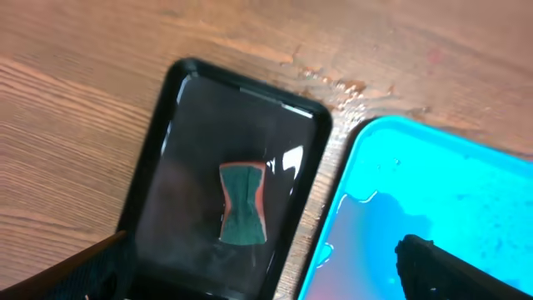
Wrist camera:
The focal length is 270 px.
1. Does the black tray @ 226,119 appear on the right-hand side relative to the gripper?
no
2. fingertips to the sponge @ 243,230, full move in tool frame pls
2.7 centimeters to the left, then 14.0 centimeters down, then 16.1 centimeters forward
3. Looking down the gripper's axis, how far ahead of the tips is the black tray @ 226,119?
23.6 centimeters
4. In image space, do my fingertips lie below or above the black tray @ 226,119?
below
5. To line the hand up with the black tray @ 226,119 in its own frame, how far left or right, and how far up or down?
4.9 centimeters to the left, then 3.7 centimeters down
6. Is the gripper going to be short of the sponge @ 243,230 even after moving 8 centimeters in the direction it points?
yes
